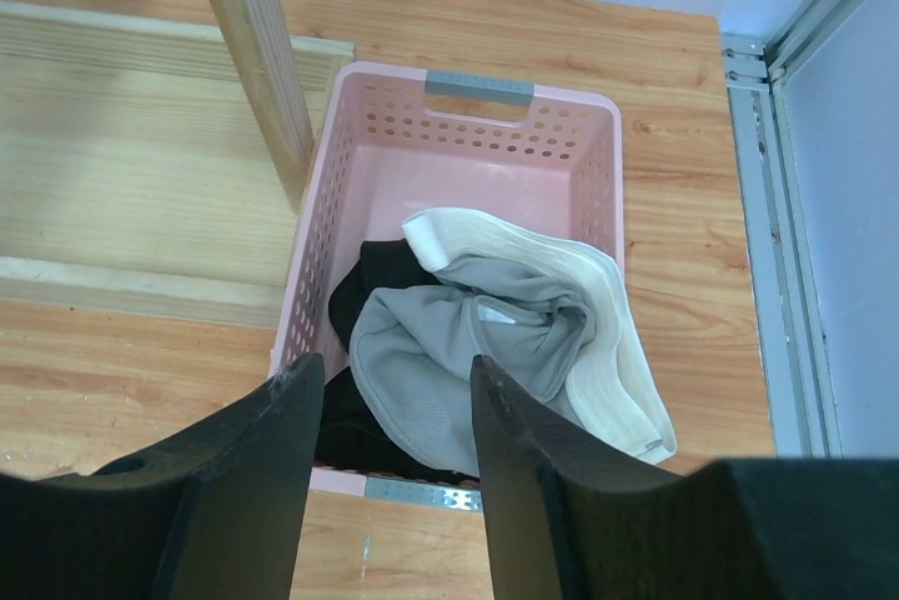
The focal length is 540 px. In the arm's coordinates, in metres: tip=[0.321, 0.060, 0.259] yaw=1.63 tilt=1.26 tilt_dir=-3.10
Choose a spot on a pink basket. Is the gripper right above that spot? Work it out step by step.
Pink basket: pixel (410, 159)
Spot straight below the gripper: (392, 448)
Gap right in the image ≈ 0.011 m
Gap up in the image ≈ 0.248 m
Image right, in the arm's axes = (cos(yaw), sin(yaw)) = (cos(1.63), sin(1.63)) = (-0.059, 0.998)
Image up, in the arm's axes = (-sin(yaw), cos(yaw)) = (-0.998, -0.059)
Move = gap right × image right + gap up × image up = 0.011 × (-0.059, 0.998) + 0.248 × (-0.998, -0.059) = (-0.248, -0.004) m
Target = tip + move = (0.321, 0.060) + (-0.248, -0.004) = (0.073, 0.056) m
Distance to move = √((-0.248)² + (-0.004)²) = 0.248 m
Lined up (within 0.02 m)? 0.248 ≥ 0.02, so no
